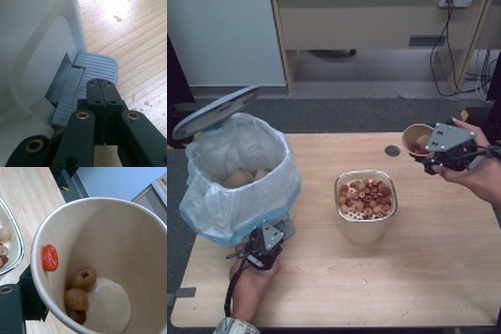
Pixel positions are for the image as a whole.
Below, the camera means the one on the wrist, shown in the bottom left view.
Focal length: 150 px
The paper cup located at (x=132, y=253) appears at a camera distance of 117 mm.
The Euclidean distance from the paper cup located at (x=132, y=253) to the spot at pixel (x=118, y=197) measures 1505 mm.
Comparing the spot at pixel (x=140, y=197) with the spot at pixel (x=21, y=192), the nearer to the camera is the spot at pixel (x=21, y=192).
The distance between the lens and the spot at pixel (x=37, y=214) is 428 mm.
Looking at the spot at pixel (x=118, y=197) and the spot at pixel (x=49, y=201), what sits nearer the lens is the spot at pixel (x=49, y=201).
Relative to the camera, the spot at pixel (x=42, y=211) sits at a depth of 445 mm.
